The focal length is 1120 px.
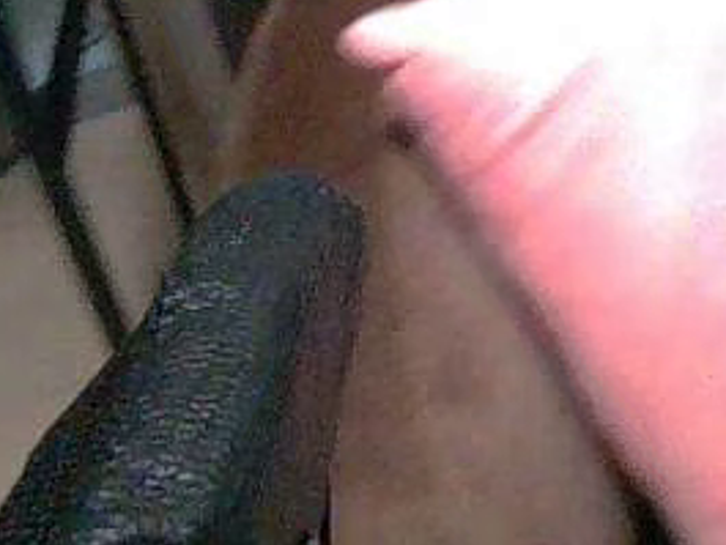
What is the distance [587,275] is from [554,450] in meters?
0.09

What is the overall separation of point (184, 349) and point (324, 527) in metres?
0.02

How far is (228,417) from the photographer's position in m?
0.07

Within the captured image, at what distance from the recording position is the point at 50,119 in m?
0.92

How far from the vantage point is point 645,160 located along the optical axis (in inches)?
17.82

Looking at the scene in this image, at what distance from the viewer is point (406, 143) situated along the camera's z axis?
501mm

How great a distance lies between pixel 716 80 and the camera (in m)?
0.47

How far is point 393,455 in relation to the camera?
1.553 feet

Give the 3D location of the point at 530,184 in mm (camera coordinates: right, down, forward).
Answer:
(69, -36, 456)

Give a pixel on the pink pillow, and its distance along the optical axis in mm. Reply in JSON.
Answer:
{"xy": [691, 212], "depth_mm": 454}

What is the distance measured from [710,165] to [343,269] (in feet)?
1.32

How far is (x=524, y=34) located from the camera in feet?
1.49

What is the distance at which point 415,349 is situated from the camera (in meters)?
0.48

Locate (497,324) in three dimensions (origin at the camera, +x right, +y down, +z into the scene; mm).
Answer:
(59, 23, 494)

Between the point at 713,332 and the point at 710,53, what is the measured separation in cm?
12.1
